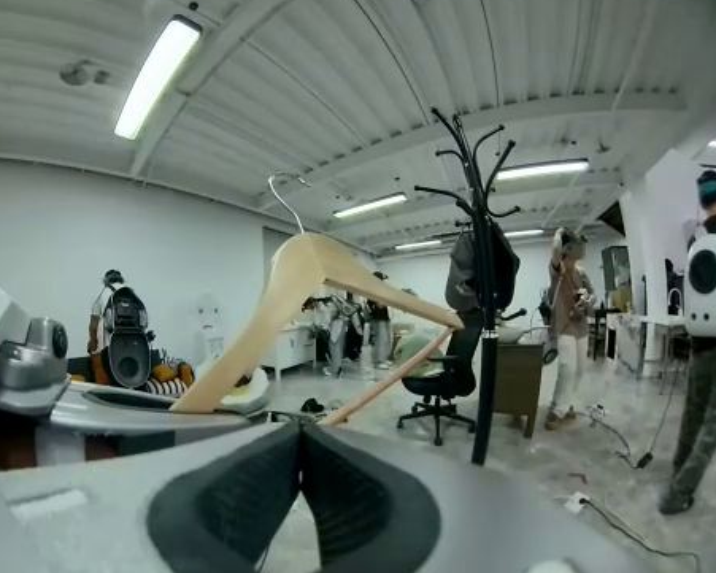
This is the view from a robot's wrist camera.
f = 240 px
> Please report the distance between the lens and the spot at (391,197). Roughly is fine.
3.6 metres
> Which is nearest the camera out of the spot at (251,446) and the spot at (197,164)?
the spot at (251,446)
> I want to know how far the spot at (397,218) is from the camera. Roughly is fine.
5.1 metres
